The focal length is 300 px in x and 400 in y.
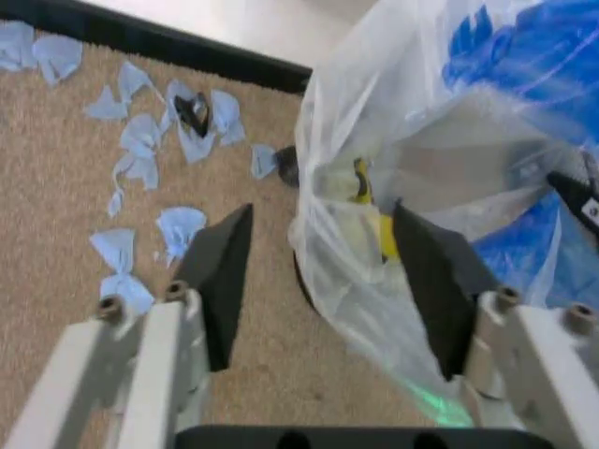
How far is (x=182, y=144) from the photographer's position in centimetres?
45.6

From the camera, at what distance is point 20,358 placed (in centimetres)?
32.3

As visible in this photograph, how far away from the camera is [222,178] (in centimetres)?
46.9

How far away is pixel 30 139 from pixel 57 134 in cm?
2.8

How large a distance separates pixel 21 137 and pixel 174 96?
0.190 meters

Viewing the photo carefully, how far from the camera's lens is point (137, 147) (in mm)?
429

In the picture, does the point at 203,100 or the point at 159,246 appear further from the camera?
the point at 203,100

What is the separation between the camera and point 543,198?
288mm

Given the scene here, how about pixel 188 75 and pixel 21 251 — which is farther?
pixel 188 75

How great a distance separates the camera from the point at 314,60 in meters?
0.528

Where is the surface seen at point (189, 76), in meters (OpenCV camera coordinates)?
(-0.177, -0.183, 0.489)

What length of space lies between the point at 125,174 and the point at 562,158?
49.9cm

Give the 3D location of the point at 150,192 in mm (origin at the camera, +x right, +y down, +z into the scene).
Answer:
(-207, -36, 421)

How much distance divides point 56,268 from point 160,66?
0.264m

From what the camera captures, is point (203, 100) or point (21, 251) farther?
point (203, 100)

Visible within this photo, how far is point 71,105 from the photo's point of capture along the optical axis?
408mm

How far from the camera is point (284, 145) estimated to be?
530mm

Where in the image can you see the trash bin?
(301, 271)
